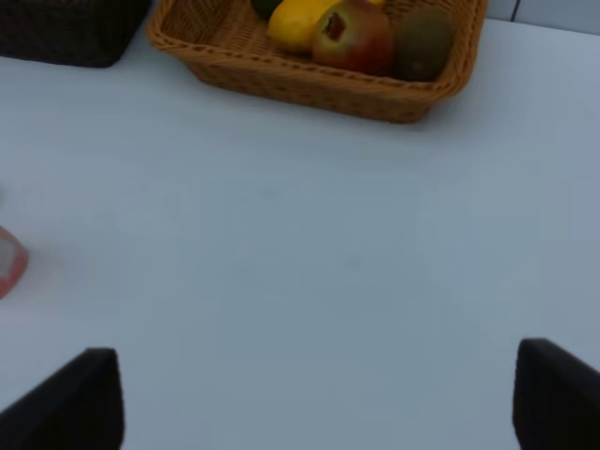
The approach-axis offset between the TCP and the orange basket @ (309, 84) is 42 cm.
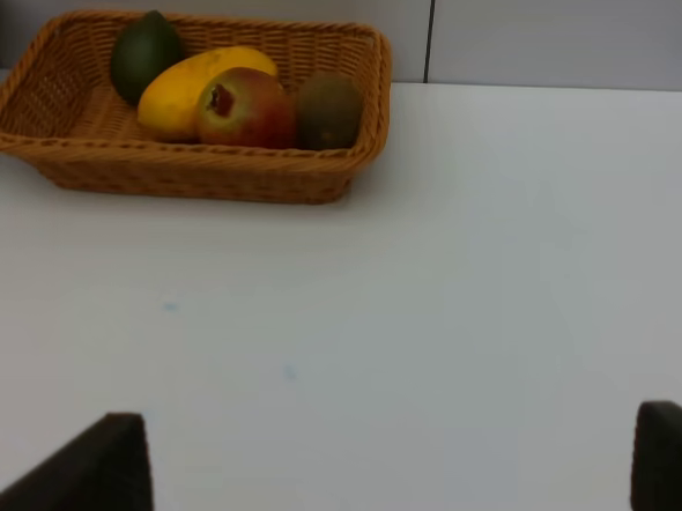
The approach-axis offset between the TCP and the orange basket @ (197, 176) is 41 cm.
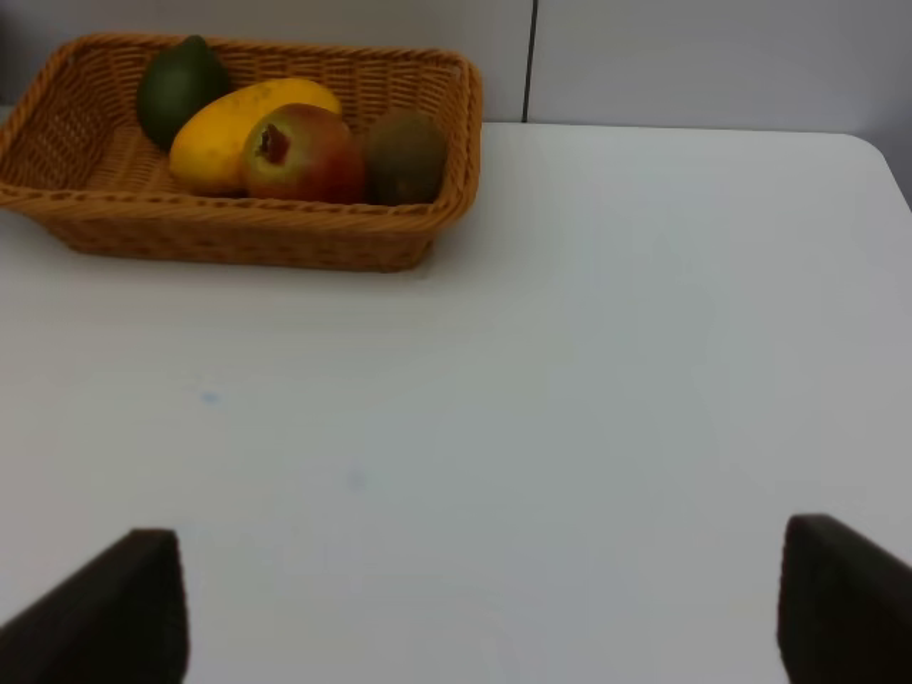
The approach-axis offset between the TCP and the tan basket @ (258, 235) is 41 cm.
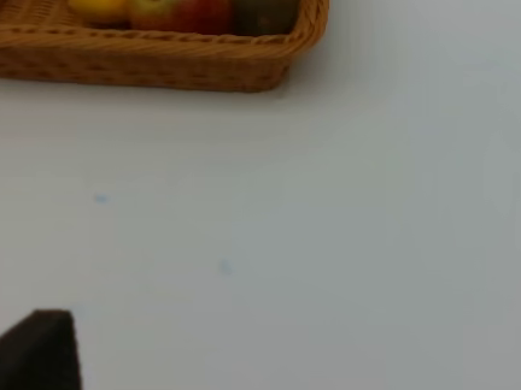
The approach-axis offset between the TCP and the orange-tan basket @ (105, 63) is 41 cm.
